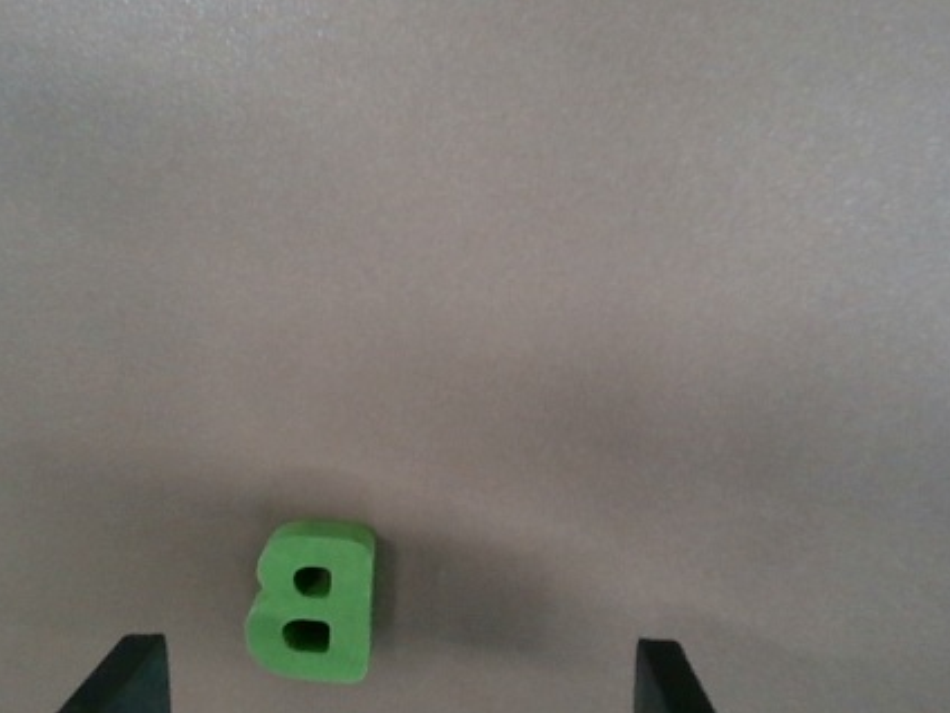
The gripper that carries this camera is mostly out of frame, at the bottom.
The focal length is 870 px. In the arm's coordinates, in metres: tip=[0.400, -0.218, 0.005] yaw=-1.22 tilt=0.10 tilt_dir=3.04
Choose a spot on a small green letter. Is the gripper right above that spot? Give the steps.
Small green letter: pixel (310, 615)
Spot straight below the gripper: (408, 652)
Error right in the picture ≈ -0.018 m
Error up in the picture ≈ 0.012 m
Picture right, in the arm's axes = (cos(yaw), sin(yaw)) = (cos(-1.22), sin(-1.22)) = (0.344, -0.939)
Picture up, in the arm's axes = (-sin(yaw), cos(yaw)) = (0.939, 0.344)
Move = error right × picture right + error up × picture up = -0.018 × (0.344, -0.939) + 0.012 × (0.939, 0.344) = (0.005, 0.021) m
New position = tip + move = (0.400, -0.218) + (0.005, 0.021) = (0.405, -0.197) m
Distance to move = √(0.005² + 0.021²) = 0.022 m
Lined up (within 0.02 m)? 0.022 ≥ 0.02, so no
